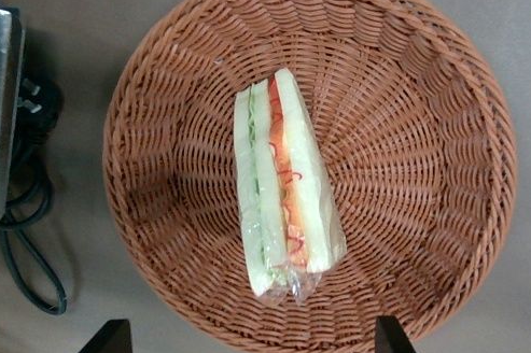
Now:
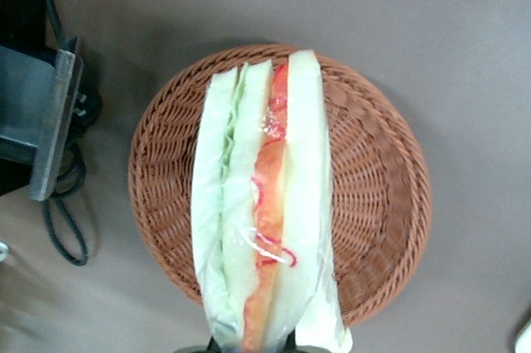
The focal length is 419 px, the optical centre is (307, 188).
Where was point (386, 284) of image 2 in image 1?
[466, 272]
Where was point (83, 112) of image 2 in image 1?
[38, 107]
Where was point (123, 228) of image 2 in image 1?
[107, 257]
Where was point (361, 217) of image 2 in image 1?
[412, 191]
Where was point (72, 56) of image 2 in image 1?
[7, 16]
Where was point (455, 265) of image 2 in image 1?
out of view
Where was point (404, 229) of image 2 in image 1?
[479, 194]
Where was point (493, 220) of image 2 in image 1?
out of view
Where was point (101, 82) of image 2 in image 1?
[58, 70]
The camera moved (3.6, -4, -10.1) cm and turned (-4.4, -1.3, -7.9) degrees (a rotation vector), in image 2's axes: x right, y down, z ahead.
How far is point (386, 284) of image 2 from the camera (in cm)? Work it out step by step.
Match in image 1: (466, 272)
Lens distortion: small
Corrected for the turn = (466, 272) rotated by (4.4, 1.3, 7.9) degrees = (464, 261)
Parallax in x = 464 - 386 = 78 px
Pixels from centre = 464 - 307 = 157 px
Depth = (focal length * move right - pixels from centre * move ahead) / parallax = (419 * 3.6 - 157 * (-10.1)) / 78 = (1508.4 - (-1585.7)) / 78 = 3094.1 / 78 = 39.7 cm
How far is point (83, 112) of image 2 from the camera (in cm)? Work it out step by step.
Match in image 1: (38, 107)
Lens distortion: small
Corrected for the turn = (38, 107) rotated by (4.4, 1.3, 7.9) degrees = (62, 38)
Parallax in y = 38 - 112 = -74 px
Pixels from centre = 38 - 188 = -150 px
Depth = (focal length * move down - pixels from centre * move ahead) / parallax = (419 * (-4) - (-150) * (-10.1)) / (-74) = (-1676 - 1515) / (-74) = -3191 / (-74) = 43.1 cm
